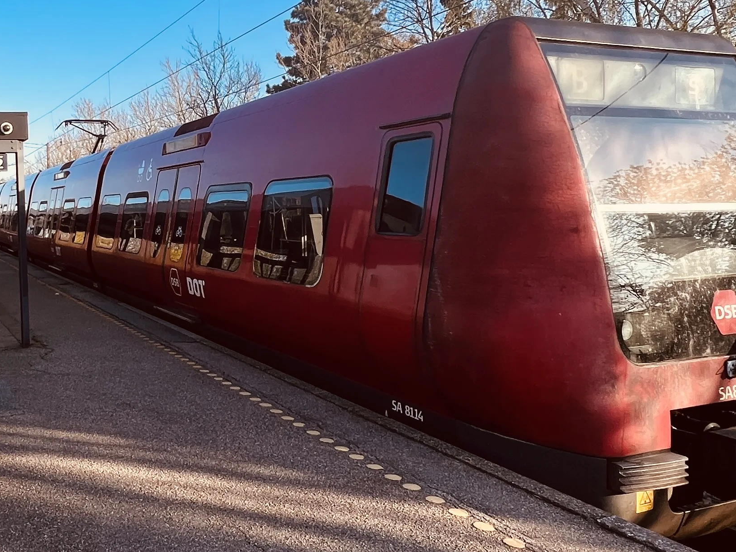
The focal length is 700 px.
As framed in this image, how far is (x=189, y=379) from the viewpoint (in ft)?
23.1

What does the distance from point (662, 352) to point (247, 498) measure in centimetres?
251

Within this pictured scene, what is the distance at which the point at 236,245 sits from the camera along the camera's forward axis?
25.1 ft

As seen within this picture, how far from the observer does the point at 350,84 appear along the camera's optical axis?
6162mm

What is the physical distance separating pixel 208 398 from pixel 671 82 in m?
4.31

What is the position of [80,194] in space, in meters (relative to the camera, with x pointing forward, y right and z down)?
(14.71, -6.50, -1.82)

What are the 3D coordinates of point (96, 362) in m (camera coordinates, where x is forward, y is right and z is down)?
(7.64, -3.13, 1.00)

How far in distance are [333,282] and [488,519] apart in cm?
226

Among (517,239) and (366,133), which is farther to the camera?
(366,133)

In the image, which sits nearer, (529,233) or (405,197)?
(529,233)

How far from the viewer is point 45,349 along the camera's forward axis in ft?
27.1

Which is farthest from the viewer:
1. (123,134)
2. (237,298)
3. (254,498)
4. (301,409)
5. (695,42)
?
(123,134)

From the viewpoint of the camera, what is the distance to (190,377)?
23.3 ft

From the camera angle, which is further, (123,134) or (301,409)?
(123,134)

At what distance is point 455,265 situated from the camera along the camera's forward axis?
4.76 meters

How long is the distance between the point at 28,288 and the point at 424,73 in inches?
414

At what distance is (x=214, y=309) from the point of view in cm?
824

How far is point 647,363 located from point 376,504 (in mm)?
1699

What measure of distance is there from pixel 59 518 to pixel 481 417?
106 inches

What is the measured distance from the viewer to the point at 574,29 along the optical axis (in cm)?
485

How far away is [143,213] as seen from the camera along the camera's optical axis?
10.6 metres

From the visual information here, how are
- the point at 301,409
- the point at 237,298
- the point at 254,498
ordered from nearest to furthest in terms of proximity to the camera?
1. the point at 254,498
2. the point at 301,409
3. the point at 237,298

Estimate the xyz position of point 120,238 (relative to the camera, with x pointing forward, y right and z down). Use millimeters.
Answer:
(11738, -4400, -658)
